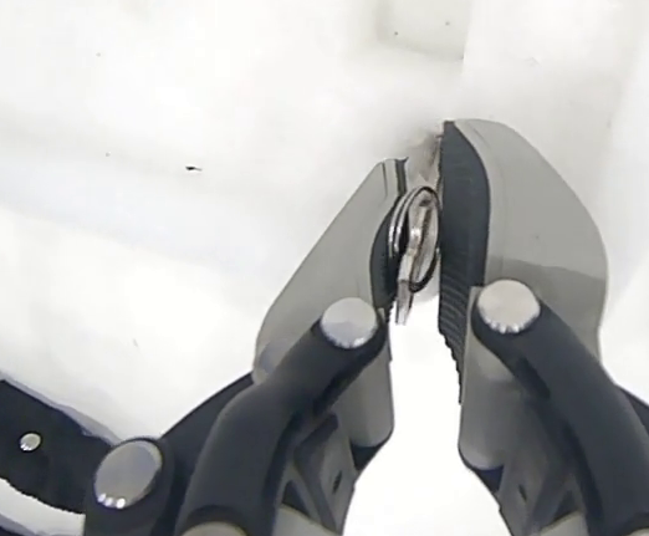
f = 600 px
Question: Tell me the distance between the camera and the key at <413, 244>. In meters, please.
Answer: 0.109

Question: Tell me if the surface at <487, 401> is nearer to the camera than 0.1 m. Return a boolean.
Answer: True

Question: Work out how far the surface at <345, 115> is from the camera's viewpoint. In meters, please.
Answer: 0.128

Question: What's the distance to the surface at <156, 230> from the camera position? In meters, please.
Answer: 0.160

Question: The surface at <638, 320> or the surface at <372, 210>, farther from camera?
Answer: surface at <638, 320>

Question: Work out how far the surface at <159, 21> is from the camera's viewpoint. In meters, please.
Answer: 0.133

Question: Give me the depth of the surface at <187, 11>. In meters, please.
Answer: 0.129

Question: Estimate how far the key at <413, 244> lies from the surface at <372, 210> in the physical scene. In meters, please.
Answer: 0.010

